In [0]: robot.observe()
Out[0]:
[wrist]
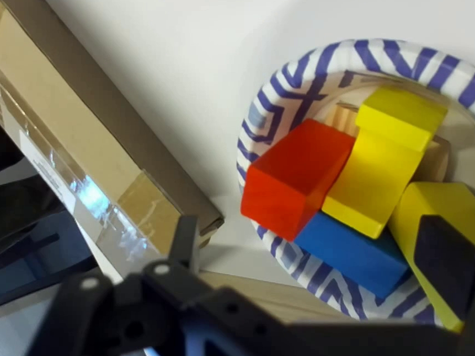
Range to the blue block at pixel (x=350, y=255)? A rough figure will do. Somewhere near 0.20m.
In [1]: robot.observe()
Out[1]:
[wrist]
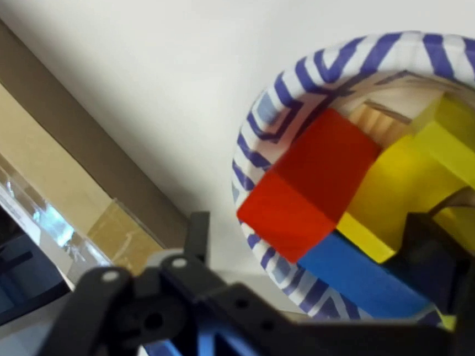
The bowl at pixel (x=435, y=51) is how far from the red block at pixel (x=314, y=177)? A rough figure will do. It's about 0.06m.
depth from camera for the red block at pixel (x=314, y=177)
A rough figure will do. I'd say 0.15m.
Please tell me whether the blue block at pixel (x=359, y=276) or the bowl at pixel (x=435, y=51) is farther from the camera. The blue block is further away.
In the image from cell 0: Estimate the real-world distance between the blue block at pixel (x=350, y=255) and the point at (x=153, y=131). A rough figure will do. Roughly 0.19m in a straight line.
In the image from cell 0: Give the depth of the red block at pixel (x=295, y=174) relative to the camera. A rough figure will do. Depth: 0.18m.
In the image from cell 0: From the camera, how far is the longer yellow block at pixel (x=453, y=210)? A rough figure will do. 0.17m.
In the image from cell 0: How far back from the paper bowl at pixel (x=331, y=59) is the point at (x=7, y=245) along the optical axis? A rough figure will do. Just about 0.91m.
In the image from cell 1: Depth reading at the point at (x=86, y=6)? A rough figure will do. It's about 0.24m away.
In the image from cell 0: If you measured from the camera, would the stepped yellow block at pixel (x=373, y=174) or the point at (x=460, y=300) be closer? The point at (x=460, y=300).
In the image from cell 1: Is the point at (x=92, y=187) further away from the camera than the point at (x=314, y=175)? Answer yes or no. yes
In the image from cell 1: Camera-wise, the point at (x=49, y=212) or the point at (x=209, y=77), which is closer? That would be the point at (x=209, y=77).
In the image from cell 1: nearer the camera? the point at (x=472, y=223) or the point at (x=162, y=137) The point at (x=472, y=223) is closest.
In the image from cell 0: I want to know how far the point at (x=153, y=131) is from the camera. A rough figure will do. 0.32m from the camera.
